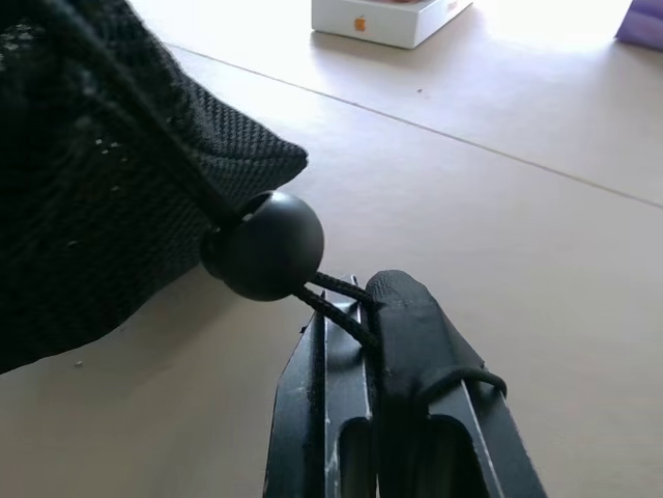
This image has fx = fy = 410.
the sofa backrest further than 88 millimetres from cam I can't tell, because I don't see any sofa backrest.
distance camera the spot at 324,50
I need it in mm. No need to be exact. It's roughly 356 millimetres from the lens.
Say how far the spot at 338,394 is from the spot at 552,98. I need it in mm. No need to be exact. About 316 millimetres.
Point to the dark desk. There isn't a dark desk in this view.
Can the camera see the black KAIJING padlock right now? no
